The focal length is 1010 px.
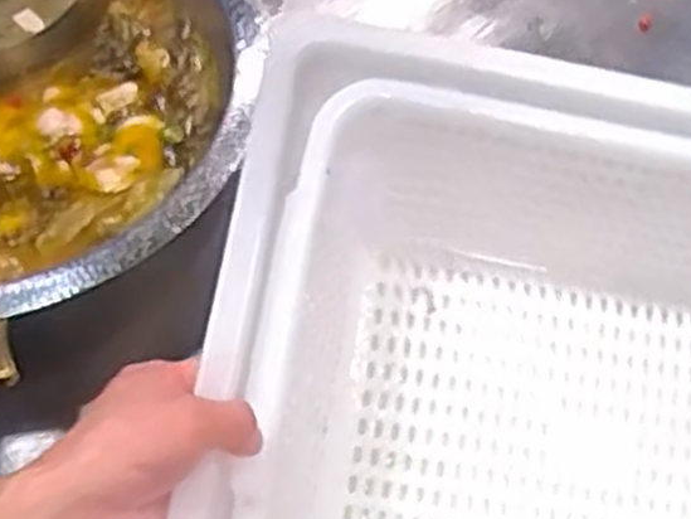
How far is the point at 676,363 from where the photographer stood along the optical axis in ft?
2.295

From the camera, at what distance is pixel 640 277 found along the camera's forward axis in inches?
28.17

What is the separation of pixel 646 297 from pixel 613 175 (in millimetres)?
124

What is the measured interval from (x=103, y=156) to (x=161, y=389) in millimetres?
358

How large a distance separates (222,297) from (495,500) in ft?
0.789

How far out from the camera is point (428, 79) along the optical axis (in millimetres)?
618

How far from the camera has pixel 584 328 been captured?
70.0 cm

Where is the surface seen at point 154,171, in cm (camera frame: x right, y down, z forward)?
(-14.5, -6.4, 79.9)

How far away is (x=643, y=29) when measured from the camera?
0.946 meters

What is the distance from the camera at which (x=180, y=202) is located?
2.382 feet

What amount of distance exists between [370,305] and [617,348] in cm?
17.6

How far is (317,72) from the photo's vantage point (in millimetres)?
621

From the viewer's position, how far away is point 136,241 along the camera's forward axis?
0.713m

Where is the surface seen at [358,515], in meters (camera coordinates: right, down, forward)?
(0.009, 0.165, 0.634)

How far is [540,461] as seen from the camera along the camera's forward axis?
660 millimetres

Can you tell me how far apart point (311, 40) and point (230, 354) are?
20.3 cm

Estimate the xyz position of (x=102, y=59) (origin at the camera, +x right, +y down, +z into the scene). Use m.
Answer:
(-0.197, -0.159, 0.871)
